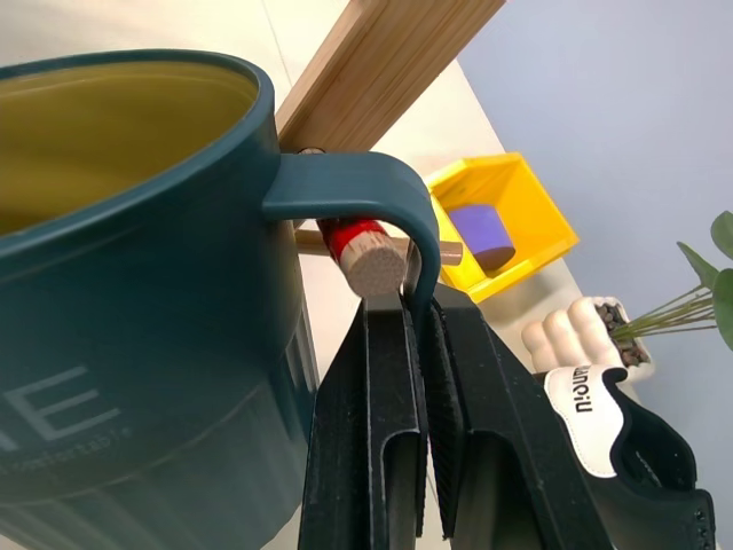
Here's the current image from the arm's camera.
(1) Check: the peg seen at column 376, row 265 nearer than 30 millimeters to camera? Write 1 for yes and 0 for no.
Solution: 0
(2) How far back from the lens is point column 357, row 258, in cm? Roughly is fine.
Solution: 7
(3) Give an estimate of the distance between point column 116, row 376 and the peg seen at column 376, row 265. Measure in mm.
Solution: 40
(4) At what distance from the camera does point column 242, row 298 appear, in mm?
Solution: 69
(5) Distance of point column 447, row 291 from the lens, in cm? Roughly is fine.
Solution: 8
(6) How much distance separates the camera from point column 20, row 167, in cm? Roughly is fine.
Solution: 10
